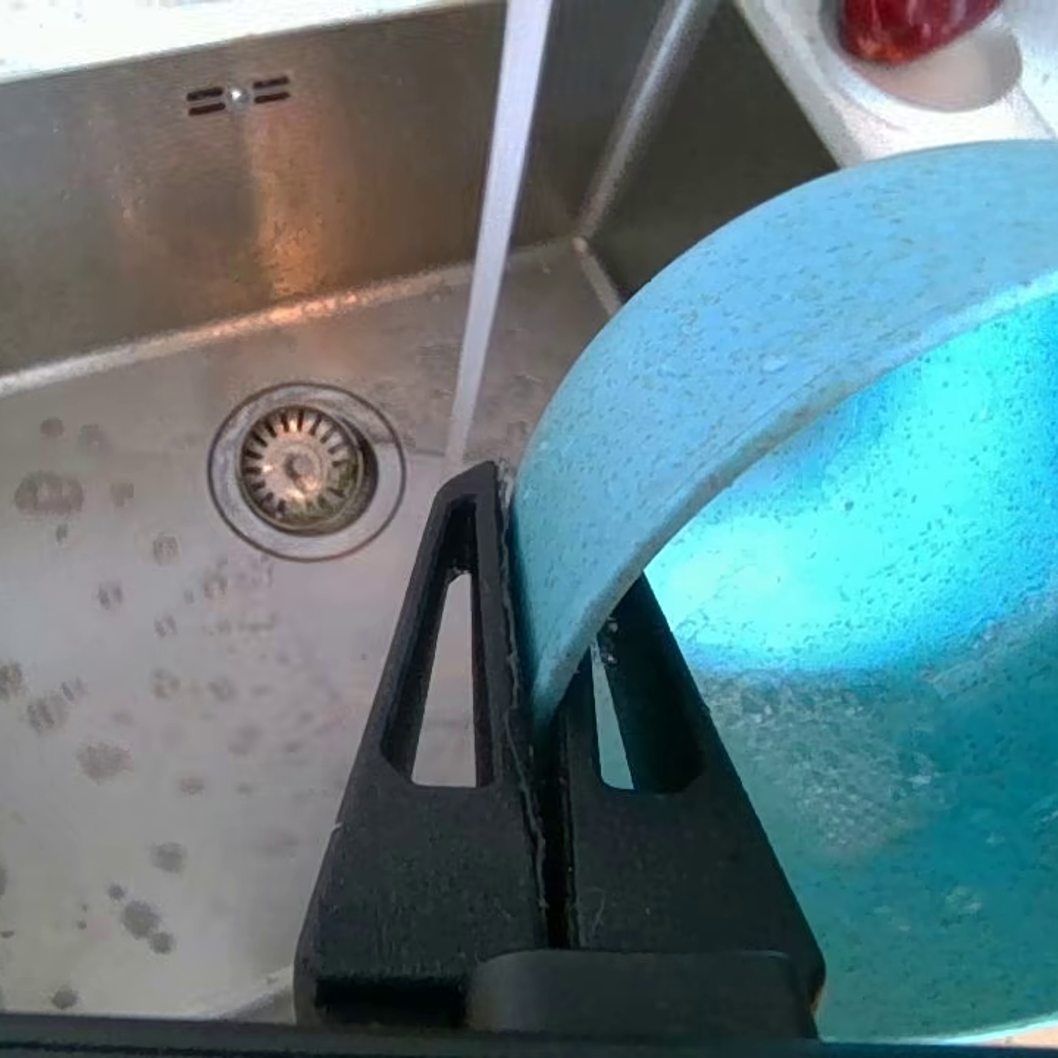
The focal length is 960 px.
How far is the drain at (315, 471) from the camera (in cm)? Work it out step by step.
Physical size ≈ 12.2 cm
Endpoints: (209, 471), (403, 471)
Size in pixels = 403 - 209 = 194 px
Distance from the camera = focal length × physical size / size in pixels = 960 × 12.2 / 194 = 60.4 cm
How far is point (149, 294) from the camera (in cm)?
56.2
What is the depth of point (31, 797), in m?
0.51
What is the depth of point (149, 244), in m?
0.53
